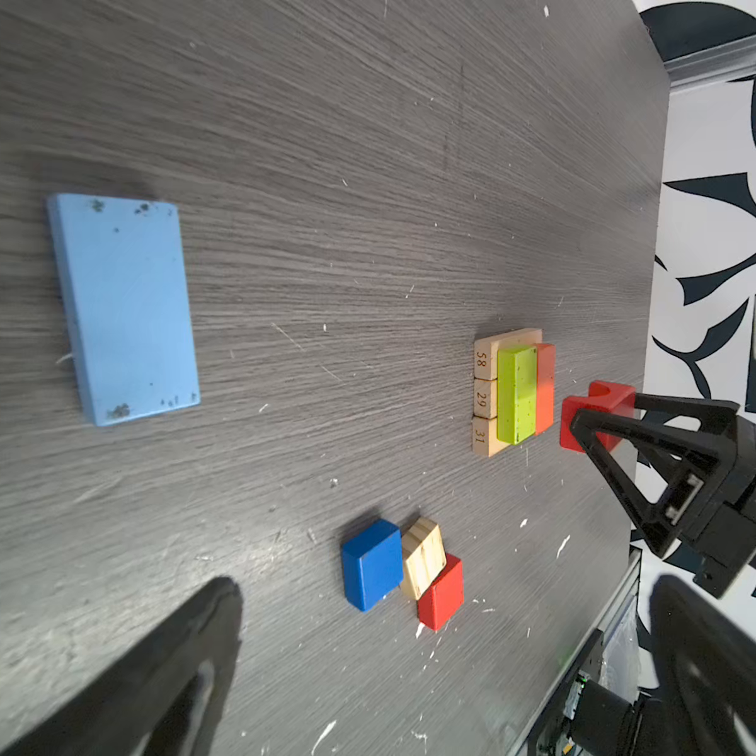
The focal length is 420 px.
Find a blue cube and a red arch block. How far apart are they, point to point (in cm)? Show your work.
Blue cube: at (372, 557), depth ≈ 20.9 cm
Red arch block: at (611, 397), depth ≈ 26.5 cm
Offset across the image ≈ 15.7 cm
Depth offset = 26.5 - 20.9 = 5.6 cm
Straight-line distance = sqrt(offset across the image^2 + depth offset^2) = sqrt(15.7^2 + 5.6^2) = 16.7 cm
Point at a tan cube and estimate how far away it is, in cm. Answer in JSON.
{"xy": [422, 539], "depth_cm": 24.4}
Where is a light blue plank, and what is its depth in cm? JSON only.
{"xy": [120, 258], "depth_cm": 12.0}
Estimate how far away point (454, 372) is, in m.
0.274
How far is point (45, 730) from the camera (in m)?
0.056
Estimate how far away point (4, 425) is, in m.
0.115
